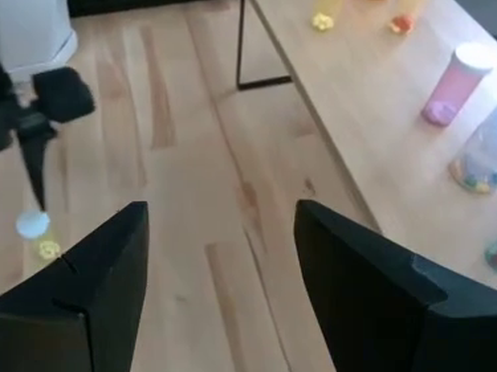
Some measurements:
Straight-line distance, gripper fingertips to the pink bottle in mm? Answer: 258
